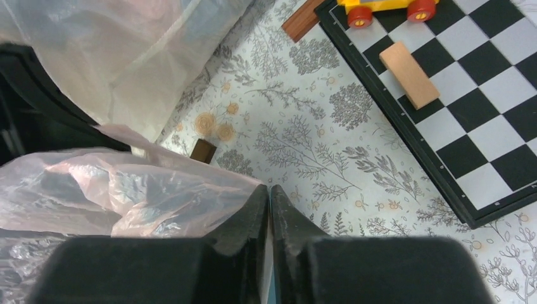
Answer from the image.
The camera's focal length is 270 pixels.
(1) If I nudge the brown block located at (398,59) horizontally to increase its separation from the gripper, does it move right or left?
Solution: right
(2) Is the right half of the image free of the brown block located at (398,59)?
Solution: no
